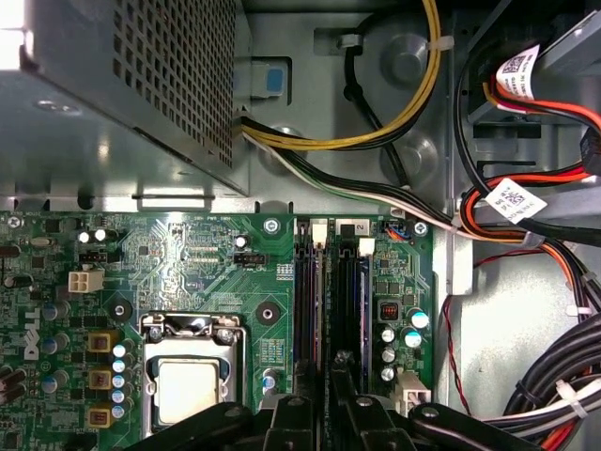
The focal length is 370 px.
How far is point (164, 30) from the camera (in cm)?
8.5
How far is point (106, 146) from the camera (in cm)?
8.3
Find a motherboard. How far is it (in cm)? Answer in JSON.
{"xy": [145, 319], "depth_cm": 18.1}
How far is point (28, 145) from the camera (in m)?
0.083
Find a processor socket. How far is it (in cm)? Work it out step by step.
Position in the image: (194, 352)
Edge pixels: (143, 375), (245, 373)
Size in the image = sqrt((245 - 143)^2 + (375 - 373)^2) = 102 px
True size ≈ 4.9 cm
Distance from the camera = focal length * true size / size in the image = 370 * 4.9 / 102 = 17.8 cm
